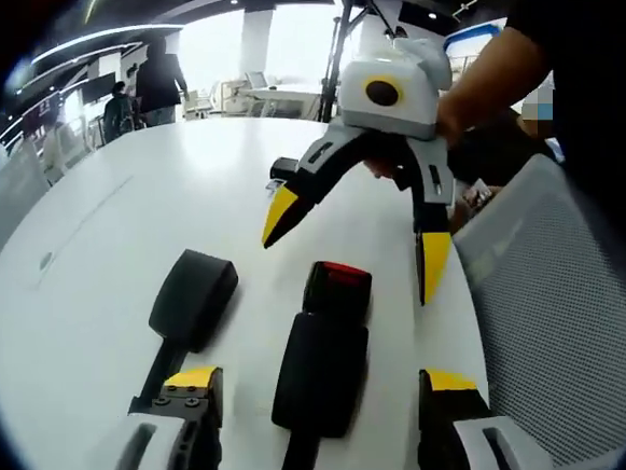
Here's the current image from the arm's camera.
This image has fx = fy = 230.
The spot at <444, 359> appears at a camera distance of 5.8 in.
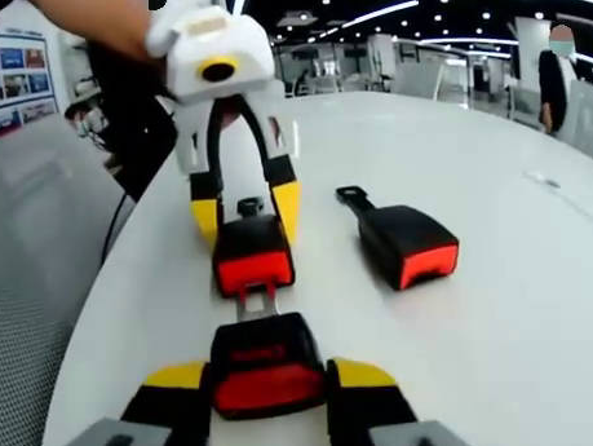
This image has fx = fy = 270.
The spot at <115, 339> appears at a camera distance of 5.4 in.
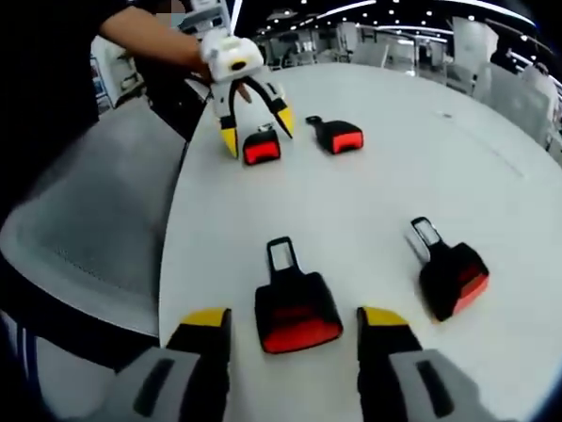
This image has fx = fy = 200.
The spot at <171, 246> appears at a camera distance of 7.7 in.
